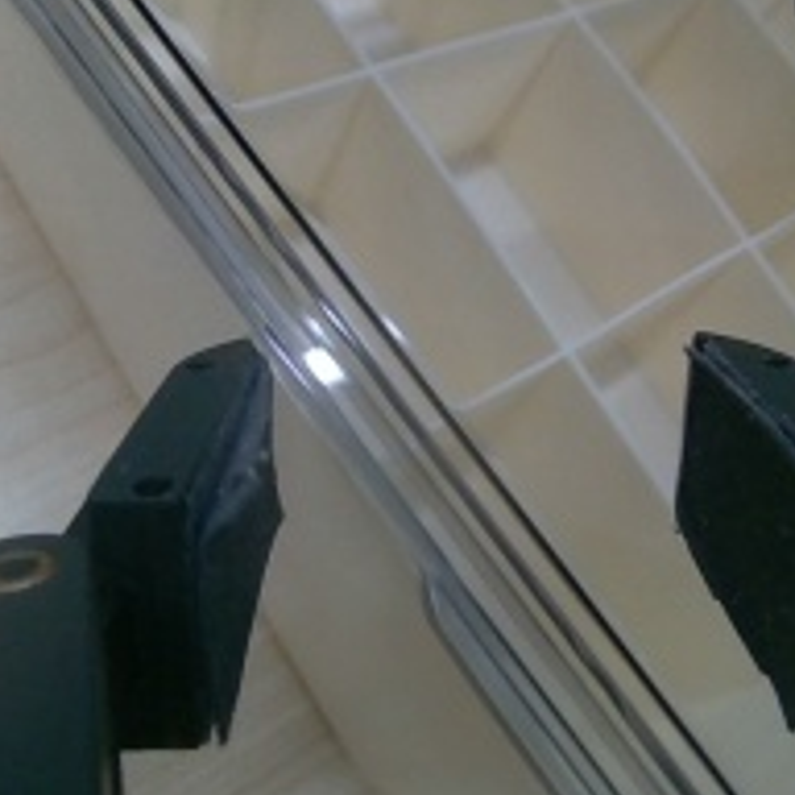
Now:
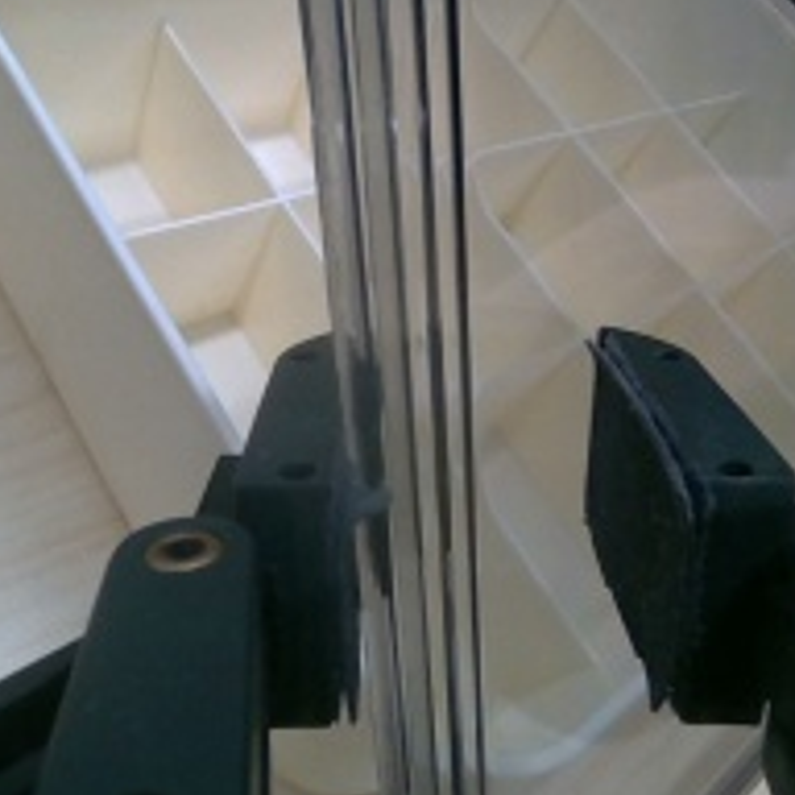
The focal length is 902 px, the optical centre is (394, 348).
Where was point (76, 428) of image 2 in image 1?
[123, 371]
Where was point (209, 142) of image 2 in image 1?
out of view
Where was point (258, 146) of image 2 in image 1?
out of view
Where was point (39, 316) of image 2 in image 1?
[68, 233]
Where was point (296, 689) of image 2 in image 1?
on the gripper
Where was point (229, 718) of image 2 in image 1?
on the gripper
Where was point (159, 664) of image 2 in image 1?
on the gripper
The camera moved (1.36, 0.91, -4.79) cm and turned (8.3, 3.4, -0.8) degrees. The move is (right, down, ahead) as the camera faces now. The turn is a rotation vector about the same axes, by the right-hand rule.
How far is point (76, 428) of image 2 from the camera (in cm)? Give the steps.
In image 1: (123, 371)
Lens distortion: small
Without the rotation = (123, 371) rotated by (-8.3, -3.4, 0.8) degrees = (58, 501)
Disparity in y = 501 - 428 = 73 px
Pixels from centre = 501 - 348 = 153 px
Depth = (focal length × move down - pixels from centre × move ahead) / disparity = (902 × 0.91 - 153 × (-4.79)) / 73 = (820.82 - (-732.87)) / 73 = 1553.69 / 73 = 21.3 cm
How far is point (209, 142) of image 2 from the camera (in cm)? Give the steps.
In image 1: out of view, so can't triangulate
Depth by eye ≈ 23.4 cm
